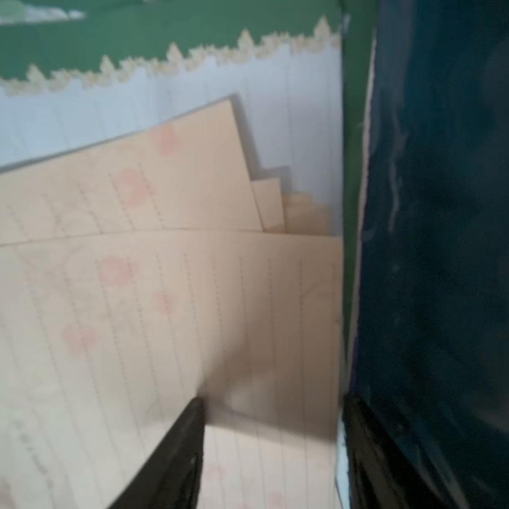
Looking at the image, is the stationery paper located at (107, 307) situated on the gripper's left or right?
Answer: Looks like left.
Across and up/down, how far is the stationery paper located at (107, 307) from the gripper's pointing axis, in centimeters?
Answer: Move the gripper 5.3 cm to the left and 3.4 cm up.
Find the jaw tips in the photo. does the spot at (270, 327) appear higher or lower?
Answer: The spot at (270, 327) is higher in the photo.
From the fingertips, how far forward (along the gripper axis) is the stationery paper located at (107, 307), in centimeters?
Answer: Approx. 0.8 cm.
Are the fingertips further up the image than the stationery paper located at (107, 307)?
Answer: No.
